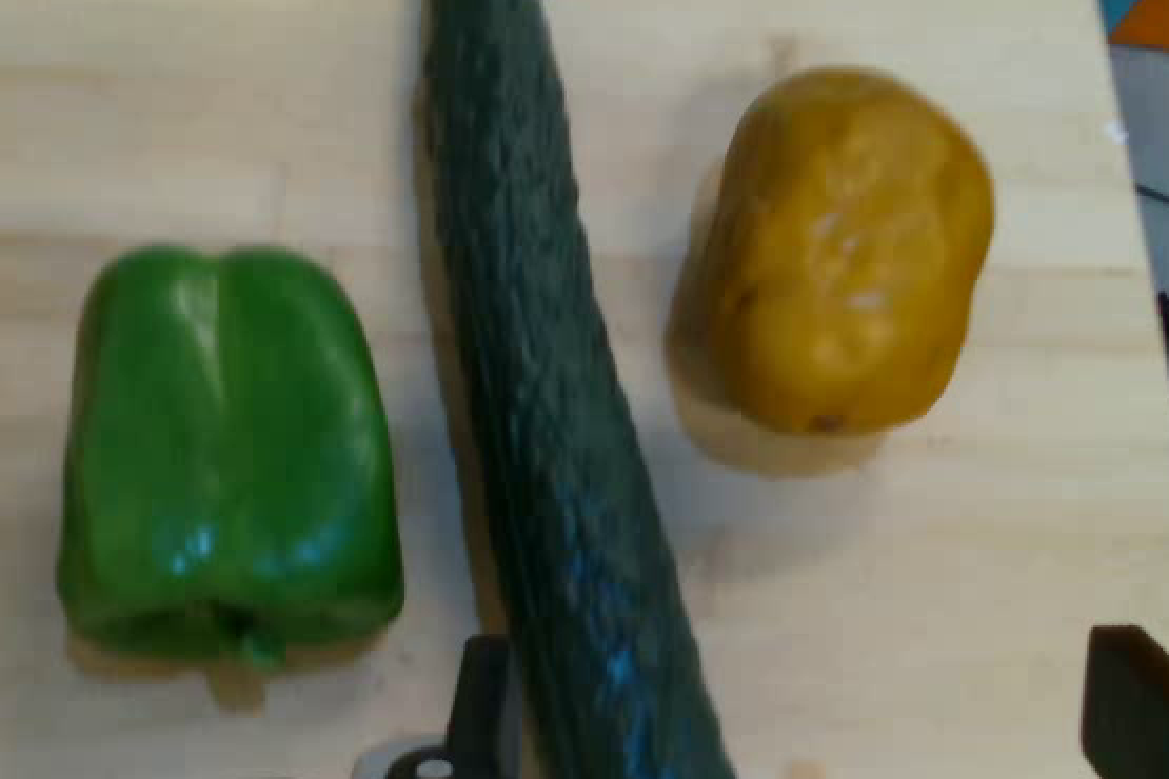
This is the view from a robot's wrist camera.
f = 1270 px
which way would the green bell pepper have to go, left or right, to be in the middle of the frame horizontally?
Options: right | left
right

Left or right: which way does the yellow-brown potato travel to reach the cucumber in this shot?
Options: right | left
left

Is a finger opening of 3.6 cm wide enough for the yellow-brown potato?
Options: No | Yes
No

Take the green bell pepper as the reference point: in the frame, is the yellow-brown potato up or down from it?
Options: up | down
up

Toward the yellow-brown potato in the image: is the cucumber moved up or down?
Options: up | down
up

